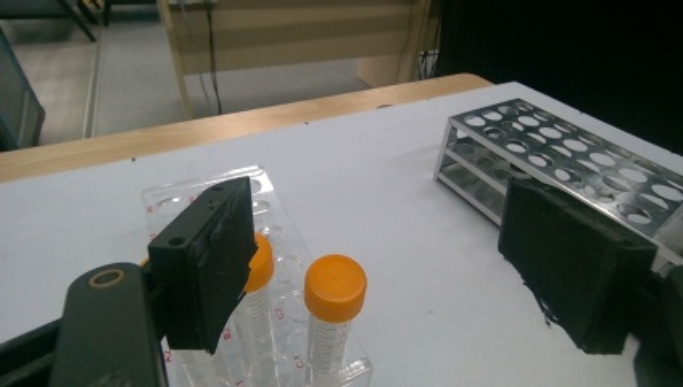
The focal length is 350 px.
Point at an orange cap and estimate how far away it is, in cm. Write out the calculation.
Location: (335, 284)
Opposite edges: (335, 255), (335, 323)
Size in the image = 323 - 255 = 68 px
Real size ~ 2.2 cm
Depth = focal length * real size / size in the image = 350 * 2.2 / 68 = 11.3 cm
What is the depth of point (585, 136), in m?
0.307
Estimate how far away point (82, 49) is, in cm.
259.9
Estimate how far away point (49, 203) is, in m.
0.306
